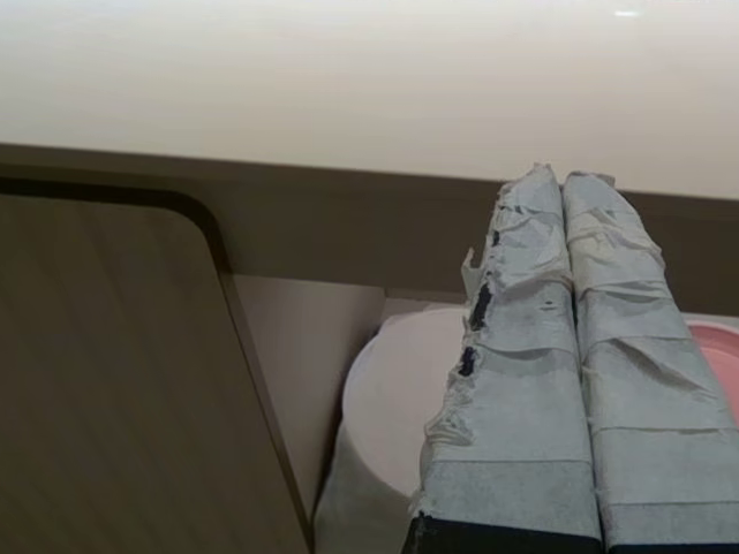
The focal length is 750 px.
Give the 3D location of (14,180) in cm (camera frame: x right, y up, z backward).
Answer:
(-20.0, 5.7, -46.6)

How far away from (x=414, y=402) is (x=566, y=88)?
427 millimetres

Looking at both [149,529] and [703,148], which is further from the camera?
[149,529]

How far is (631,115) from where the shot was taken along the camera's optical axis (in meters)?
0.424

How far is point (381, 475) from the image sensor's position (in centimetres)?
74.7

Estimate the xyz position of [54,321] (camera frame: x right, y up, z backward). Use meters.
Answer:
(-0.207, -0.029, -0.547)

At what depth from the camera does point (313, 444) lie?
0.705 metres

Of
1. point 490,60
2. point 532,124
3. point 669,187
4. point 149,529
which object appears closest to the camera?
point 669,187

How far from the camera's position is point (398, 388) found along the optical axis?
0.804 metres

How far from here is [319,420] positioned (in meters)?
0.713

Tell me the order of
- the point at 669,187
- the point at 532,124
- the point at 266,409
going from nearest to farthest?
the point at 669,187 < the point at 532,124 < the point at 266,409

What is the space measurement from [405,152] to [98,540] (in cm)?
59.2

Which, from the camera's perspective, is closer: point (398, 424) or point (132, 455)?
point (132, 455)

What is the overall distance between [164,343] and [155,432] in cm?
12.6

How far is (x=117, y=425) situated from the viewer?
0.636 meters

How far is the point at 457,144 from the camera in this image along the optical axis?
416 mm

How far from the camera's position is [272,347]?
0.563 meters

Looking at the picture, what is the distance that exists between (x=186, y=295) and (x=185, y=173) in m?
0.094

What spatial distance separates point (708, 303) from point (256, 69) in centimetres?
31.2

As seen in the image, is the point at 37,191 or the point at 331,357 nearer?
the point at 37,191

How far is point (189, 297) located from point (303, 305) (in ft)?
0.458

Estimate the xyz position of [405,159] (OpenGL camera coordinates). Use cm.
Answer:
(2.0, 6.5, -41.1)

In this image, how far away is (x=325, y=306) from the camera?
69.9 cm
